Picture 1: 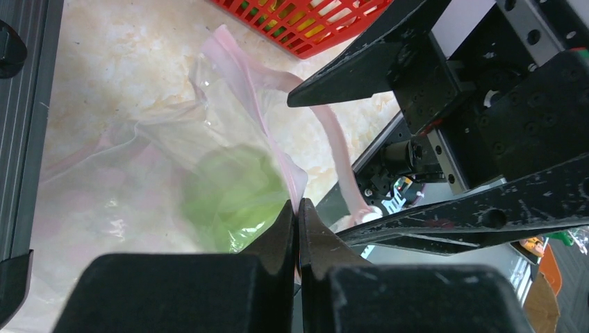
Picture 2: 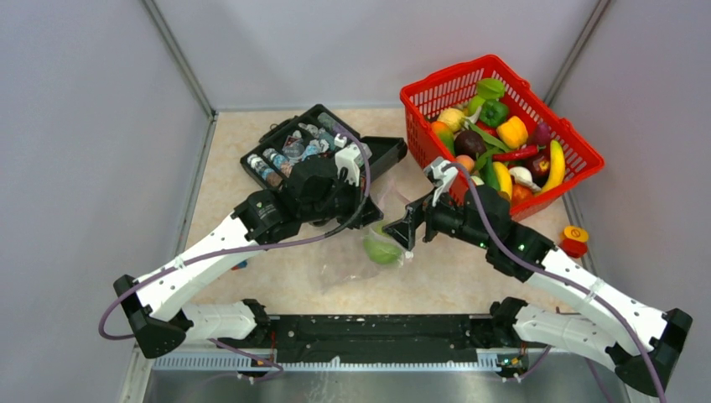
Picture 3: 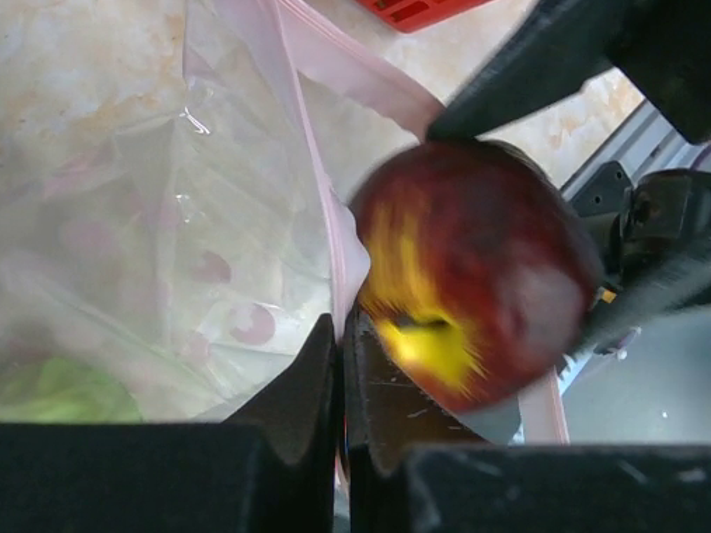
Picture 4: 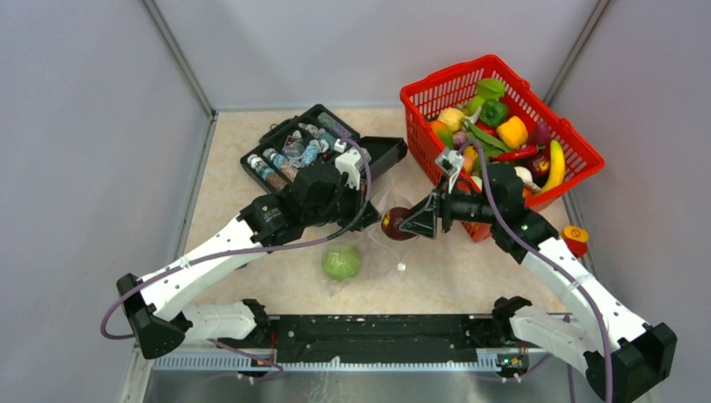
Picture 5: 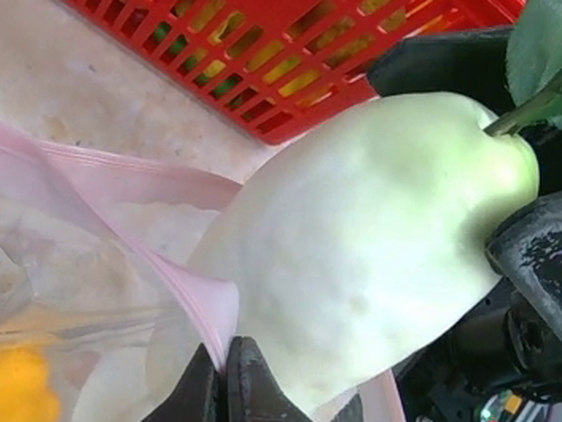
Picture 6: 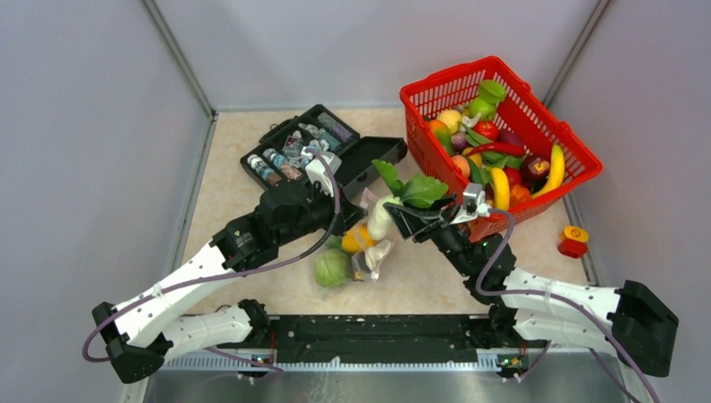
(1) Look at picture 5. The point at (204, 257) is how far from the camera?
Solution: About 6.6 in
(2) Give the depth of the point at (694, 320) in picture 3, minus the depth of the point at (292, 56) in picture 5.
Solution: 7.3 in
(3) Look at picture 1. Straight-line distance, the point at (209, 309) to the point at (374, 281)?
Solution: About 0.7 in
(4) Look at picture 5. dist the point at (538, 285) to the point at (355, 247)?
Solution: About 1.6 in
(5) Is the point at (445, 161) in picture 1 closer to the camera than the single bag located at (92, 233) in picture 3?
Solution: Yes
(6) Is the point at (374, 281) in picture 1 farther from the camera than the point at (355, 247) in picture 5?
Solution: No
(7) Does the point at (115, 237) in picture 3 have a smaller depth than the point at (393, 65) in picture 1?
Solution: No
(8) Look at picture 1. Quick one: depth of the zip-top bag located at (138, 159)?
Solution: About 14.3 in
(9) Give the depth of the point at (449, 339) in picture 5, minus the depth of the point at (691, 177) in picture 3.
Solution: 5.6 in
